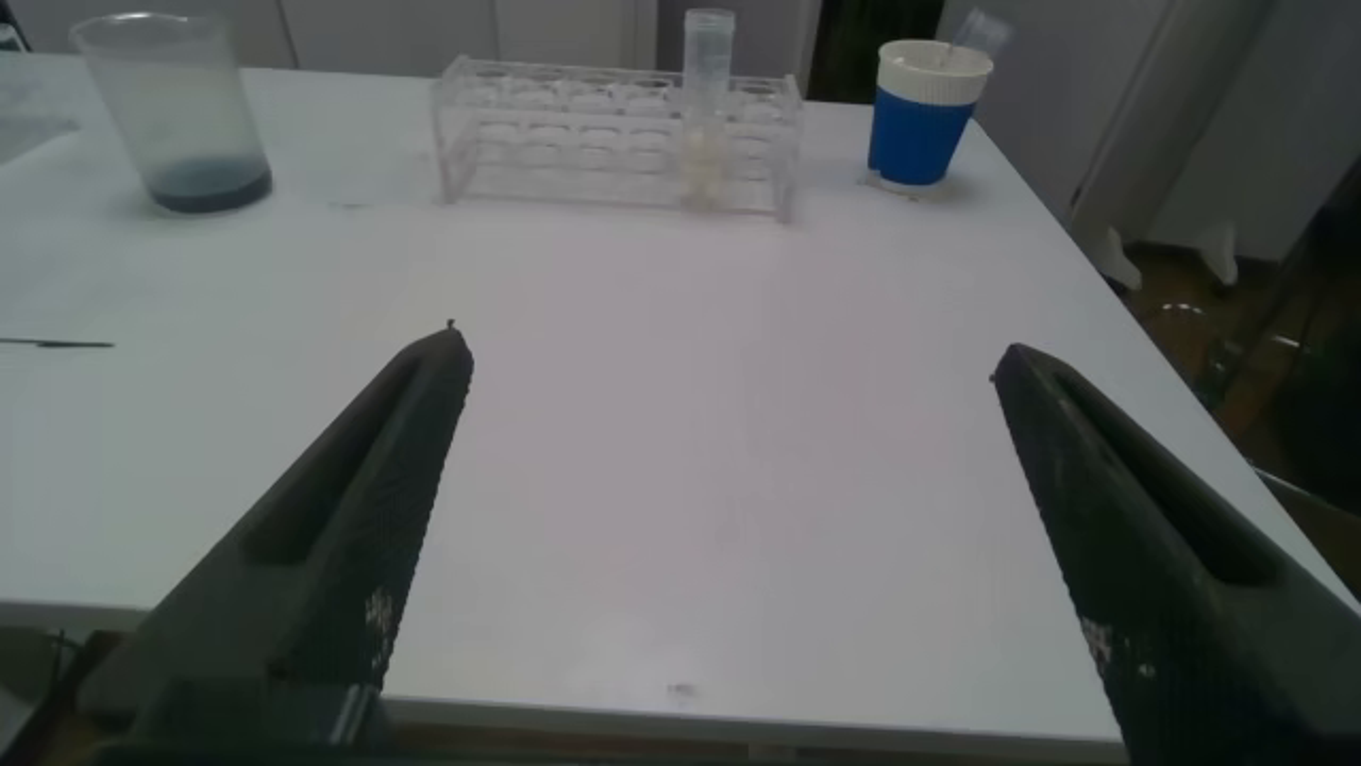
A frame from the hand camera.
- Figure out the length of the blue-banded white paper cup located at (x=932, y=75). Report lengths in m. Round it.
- approx. 0.10 meters
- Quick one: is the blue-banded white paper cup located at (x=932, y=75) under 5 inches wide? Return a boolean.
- true
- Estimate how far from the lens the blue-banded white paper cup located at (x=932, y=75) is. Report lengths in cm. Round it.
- approx. 45 centimeters
